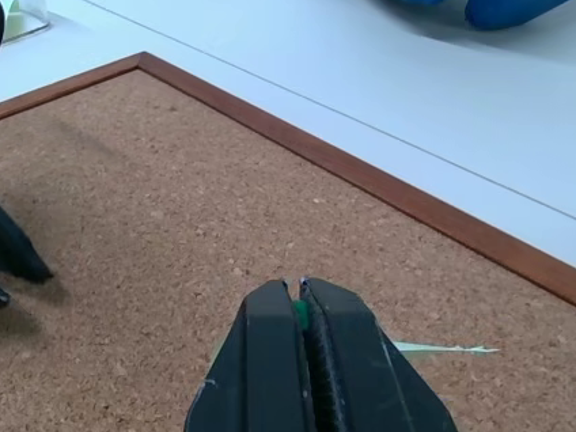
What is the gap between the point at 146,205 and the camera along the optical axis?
24.9 centimetres

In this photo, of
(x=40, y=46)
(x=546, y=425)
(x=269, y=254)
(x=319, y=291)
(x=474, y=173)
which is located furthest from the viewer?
(x=40, y=46)

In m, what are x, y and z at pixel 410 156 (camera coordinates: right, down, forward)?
(0.066, -0.032, 0.302)

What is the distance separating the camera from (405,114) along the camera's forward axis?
1.105ft

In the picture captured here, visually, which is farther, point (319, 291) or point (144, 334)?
point (144, 334)

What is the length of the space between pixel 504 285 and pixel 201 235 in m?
0.12

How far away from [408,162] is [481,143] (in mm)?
47

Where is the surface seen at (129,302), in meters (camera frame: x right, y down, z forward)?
(-0.061, 0.033, 0.202)

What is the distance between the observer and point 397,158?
0.30 meters

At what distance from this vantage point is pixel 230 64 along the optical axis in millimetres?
390

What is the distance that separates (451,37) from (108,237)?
0.31 metres

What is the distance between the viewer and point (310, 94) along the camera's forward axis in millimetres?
355

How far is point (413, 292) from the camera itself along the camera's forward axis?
20.9 centimetres

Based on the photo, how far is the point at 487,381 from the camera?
179mm

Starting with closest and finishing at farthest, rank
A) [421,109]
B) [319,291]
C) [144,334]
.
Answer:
[319,291], [144,334], [421,109]

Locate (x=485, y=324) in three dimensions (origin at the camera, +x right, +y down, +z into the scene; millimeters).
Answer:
(71, 39, 198)

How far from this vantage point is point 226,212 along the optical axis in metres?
0.25

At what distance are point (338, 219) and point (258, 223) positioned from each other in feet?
0.12

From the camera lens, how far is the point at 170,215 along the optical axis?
0.24m

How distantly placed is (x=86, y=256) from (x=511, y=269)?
17.3cm

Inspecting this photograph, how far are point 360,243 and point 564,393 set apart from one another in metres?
0.09

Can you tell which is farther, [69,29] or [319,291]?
[69,29]

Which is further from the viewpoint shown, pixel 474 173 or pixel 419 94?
pixel 419 94
